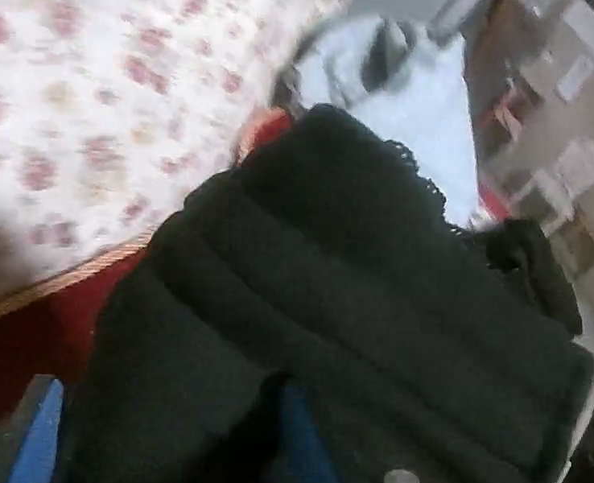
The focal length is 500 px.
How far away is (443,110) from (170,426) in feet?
2.067

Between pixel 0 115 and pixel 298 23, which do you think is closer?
pixel 0 115

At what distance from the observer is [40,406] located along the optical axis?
0.306 ft

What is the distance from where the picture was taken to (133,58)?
1.258 ft

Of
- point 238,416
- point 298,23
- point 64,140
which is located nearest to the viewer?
point 238,416

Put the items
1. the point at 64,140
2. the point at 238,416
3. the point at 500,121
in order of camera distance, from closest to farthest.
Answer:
the point at 238,416 → the point at 64,140 → the point at 500,121

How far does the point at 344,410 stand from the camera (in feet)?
0.408

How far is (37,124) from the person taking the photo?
0.977 ft

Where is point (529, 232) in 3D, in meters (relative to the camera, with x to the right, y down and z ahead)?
(0.328, -0.015, 0.638)

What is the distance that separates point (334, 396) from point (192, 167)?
0.390m

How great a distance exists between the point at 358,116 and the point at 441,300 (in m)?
0.477

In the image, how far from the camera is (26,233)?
30.8 cm

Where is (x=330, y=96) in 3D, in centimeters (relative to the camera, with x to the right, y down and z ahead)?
(4.8, -18.3, 61.2)

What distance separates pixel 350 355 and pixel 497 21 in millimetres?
1338

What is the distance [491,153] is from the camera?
4360 mm

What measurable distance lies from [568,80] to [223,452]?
4.900 meters

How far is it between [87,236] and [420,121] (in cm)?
44.9

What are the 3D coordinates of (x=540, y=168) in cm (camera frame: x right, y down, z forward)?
(232.8, -67.1, 422.5)

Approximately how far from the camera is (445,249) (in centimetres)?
13.9

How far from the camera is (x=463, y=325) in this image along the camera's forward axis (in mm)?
139

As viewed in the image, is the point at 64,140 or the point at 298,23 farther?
the point at 298,23

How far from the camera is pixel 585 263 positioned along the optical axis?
4158 millimetres
